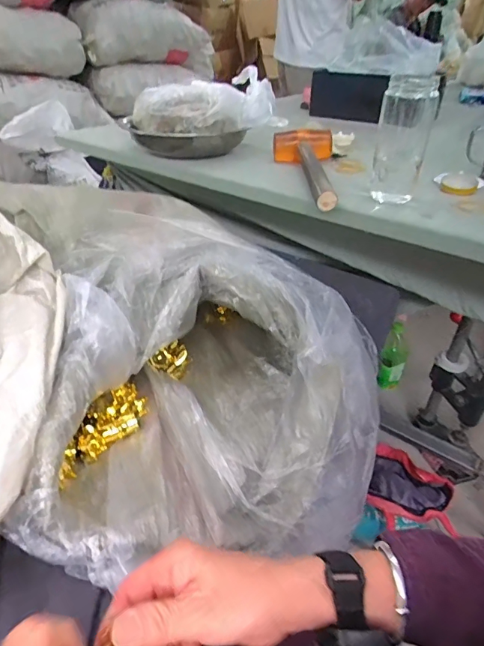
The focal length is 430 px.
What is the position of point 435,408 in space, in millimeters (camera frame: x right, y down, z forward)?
(521, 231, 1145)

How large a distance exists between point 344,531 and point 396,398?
0.848 metres

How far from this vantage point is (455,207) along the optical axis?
640mm

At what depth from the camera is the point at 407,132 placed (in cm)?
58.2

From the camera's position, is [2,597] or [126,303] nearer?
[2,597]

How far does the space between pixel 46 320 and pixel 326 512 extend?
360mm

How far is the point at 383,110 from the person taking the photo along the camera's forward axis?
576 mm

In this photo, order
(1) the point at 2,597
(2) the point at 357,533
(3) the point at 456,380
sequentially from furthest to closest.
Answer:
(3) the point at 456,380 → (2) the point at 357,533 → (1) the point at 2,597

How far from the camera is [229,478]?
1.468 ft

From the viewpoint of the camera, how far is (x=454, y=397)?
0.989 meters

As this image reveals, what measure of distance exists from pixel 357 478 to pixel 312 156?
51.9 cm

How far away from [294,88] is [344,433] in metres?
1.801

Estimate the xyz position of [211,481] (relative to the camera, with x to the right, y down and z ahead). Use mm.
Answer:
(-31, 164, 442)

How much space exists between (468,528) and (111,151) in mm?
1086

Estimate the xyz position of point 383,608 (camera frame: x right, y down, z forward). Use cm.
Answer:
(9.3, 18.7, 27.9)

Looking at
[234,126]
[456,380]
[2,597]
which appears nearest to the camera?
[2,597]

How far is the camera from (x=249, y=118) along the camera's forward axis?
790mm

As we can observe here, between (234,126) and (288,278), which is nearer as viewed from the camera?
(288,278)

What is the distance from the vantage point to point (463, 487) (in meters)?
1.011

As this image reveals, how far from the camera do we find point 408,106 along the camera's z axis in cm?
56.4

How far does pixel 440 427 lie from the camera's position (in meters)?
1.087

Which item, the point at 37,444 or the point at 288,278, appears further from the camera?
the point at 288,278

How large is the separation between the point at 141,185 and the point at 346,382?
2.659 feet
